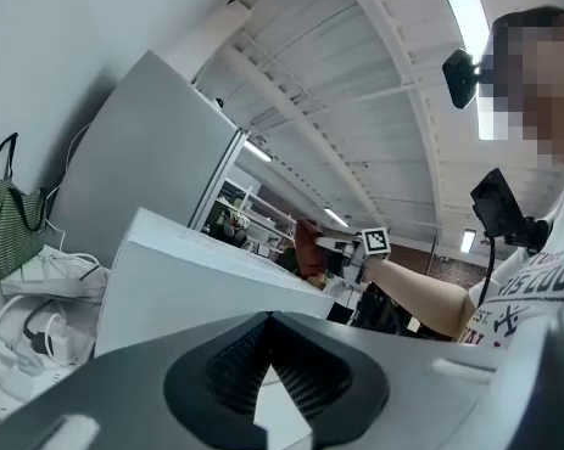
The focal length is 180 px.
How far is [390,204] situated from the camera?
3.726 m

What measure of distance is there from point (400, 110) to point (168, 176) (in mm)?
2338

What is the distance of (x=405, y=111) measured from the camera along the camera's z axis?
1.671 metres

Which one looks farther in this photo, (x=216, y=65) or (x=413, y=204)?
(x=413, y=204)

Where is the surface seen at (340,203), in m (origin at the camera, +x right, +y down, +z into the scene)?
(1.491, -0.542, 4.597)

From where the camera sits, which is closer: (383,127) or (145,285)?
(145,285)

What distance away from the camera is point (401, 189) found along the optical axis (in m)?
3.099

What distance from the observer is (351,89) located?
1.723 meters

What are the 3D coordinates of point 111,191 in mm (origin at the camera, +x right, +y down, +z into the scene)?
(-558, -113, 456)

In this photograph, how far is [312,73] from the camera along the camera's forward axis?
1.705 m

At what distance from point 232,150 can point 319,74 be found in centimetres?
173.0

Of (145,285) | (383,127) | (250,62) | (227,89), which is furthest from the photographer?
(227,89)

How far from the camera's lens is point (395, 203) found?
141.24 inches

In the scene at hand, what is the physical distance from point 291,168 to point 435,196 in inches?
114.27

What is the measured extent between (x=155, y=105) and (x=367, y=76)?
1968 mm

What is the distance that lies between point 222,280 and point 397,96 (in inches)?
92.06

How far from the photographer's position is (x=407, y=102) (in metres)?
1.556

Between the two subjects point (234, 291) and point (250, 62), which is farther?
point (250, 62)

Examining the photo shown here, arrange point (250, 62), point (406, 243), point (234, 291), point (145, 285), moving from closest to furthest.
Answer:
point (145, 285) → point (234, 291) → point (250, 62) → point (406, 243)

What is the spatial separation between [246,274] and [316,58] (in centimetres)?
221.6

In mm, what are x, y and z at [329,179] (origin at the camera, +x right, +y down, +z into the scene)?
(1030, -984, 3874)

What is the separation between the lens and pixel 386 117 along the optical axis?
187.5 cm

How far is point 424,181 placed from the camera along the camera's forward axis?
8.461ft
